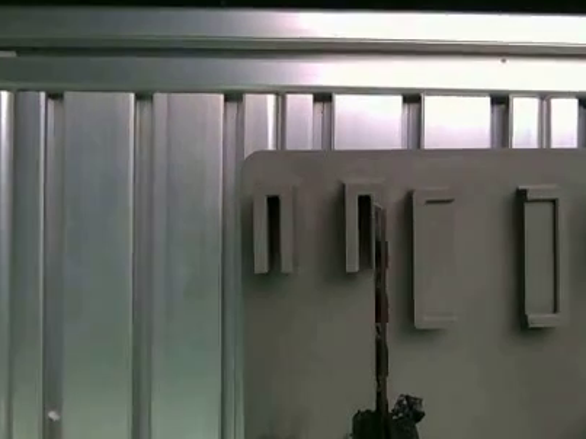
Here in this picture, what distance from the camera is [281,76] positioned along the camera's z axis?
0.831ft

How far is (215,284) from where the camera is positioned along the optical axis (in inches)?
10.20

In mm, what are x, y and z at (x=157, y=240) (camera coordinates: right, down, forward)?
(-59, 9, 260)

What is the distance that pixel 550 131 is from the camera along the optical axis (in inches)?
9.72

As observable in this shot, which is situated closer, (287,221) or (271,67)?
(287,221)

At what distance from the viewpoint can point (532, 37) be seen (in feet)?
0.800

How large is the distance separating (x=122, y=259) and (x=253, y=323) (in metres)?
0.064

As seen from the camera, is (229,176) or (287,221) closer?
(287,221)

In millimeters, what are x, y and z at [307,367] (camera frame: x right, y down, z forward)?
(7, 64, 255)

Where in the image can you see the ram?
(381,313)

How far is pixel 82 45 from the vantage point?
25.8 cm

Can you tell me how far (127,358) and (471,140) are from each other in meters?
0.181

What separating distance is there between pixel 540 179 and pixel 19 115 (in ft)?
0.757

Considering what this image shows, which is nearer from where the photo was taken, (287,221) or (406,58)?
(287,221)

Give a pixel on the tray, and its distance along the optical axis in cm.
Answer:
(477, 372), 25.0 cm

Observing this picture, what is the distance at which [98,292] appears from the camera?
263 millimetres

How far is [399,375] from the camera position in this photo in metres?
0.251

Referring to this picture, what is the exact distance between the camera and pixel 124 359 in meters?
0.265

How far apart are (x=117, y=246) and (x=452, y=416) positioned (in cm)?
16.5
